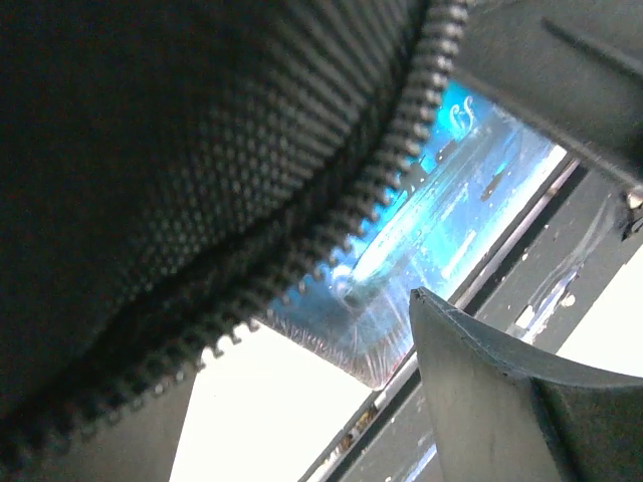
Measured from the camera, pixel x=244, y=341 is 0.169m away.
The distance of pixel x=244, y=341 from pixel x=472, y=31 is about 0.140m.
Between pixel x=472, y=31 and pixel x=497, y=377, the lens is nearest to pixel x=497, y=377.
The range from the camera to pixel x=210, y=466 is 0.184m.
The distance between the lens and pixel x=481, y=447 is 0.082m.
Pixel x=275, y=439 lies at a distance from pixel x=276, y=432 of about 0.004m.
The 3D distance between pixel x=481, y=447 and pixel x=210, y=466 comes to 0.147m.
